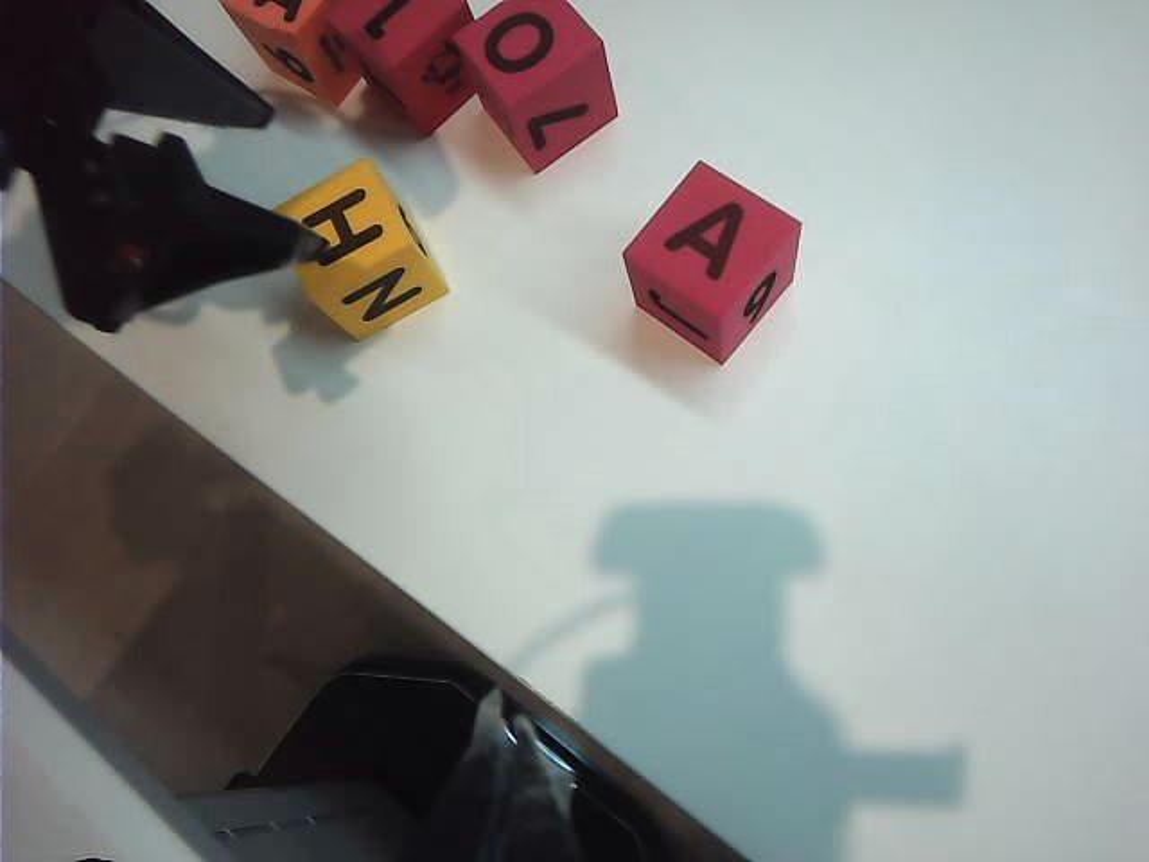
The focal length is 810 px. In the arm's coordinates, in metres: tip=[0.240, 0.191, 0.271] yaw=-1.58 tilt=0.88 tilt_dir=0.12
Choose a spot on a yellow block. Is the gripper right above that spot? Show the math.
Yellow block: at (372, 277)
Where the gripper would land: (668, 717)
Error right in the picture: about -0.121 m
Error up in the picture: about 0.177 m
Picture right, in the arm's axes = (cos(yaw), sin(yaw)) = (cos(-1.58), sin(-1.58)) = (-0.009, -1.000)
Picture up, in the arm's axes = (-sin(yaw), cos(yaw)) = (1.000, -0.009)
Move = error right * picture right + error up * picture up = -0.121 * (-0.009, -1.000) + 0.177 * (1.000, -0.009) = (0.178, 0.119) m
Target = tip + move = (0.240, 0.191) + (0.178, 0.119) = (0.418, 0.310) m
Distance to move = sqrt(0.178^2 + 0.119^2) = 0.214 m
Lined up (within 0.02 m)? 0.214 >= 0.02, so no
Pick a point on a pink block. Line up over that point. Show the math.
Pink block: at (711, 261)
Where the gripper would land: (668, 717)
Error right in the picture: about 0.024 m
Error up in the picture: about 0.168 m
Picture right, in the arm's axes = (cos(yaw), sin(yaw)) = (cos(-1.58), sin(-1.58)) = (-0.009, -1.000)
Picture up, in the arm's axes = (-sin(yaw), cos(yaw)) = (1.000, -0.009)
Move = error right * picture right + error up * picture up = 0.024 * (-0.009, -1.000) + 0.168 * (1.000, -0.009) = (0.168, -0.026) m
Target = tip + move = (0.240, 0.191) + (0.168, -0.026) = (0.408, 0.165) m
Distance to move = sqrt(0.168^2 + (-0.026)^2) = 0.170 m
Already lined up (within 0.02 m)? 0.170 >= 0.02, so no
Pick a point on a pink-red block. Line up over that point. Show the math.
Pink-red block: at (401, 36)
Where the gripper would land: (668, 717)
Error right in the picture: about -0.112 m
Error up in the picture: about 0.291 m
Picture right, in the arm's axes = (cos(yaw), sin(yaw)) = (cos(-1.58), sin(-1.58)) = (-0.009, -1.000)
Picture up, in the arm's axes = (-sin(yaw), cos(yaw)) = (1.000, -0.009)
Move = error right * picture right + error up * picture up = -0.112 * (-0.009, -1.000) + 0.291 * (1.000, -0.009) = (0.292, 0.109) m
Target = tip + move = (0.240, 0.191) + (0.292, 0.109) = (0.532, 0.300) m
Distance to move = sqrt(0.292^2 + 0.109^2) = 0.312 m
Already lined up (within 0.02 m)? 0.312 >= 0.02, so no
